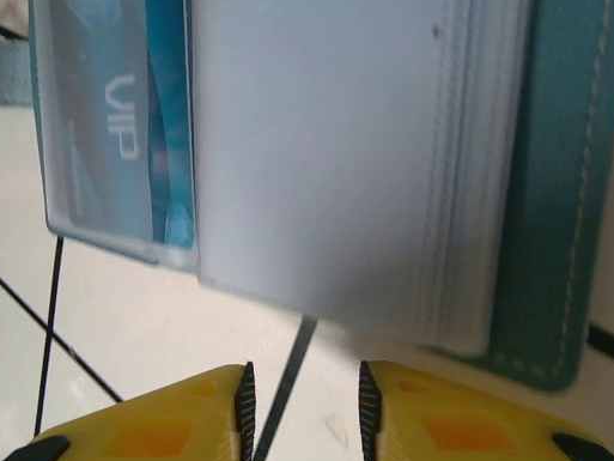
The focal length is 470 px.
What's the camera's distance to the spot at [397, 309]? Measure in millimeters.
85 mm.

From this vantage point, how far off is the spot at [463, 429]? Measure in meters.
0.072 m.

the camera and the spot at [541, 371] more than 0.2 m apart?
No.

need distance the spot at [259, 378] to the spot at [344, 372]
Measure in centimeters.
2.6 cm.

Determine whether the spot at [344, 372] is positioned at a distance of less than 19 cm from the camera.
Yes.

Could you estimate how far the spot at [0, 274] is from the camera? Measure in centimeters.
19.4 cm.

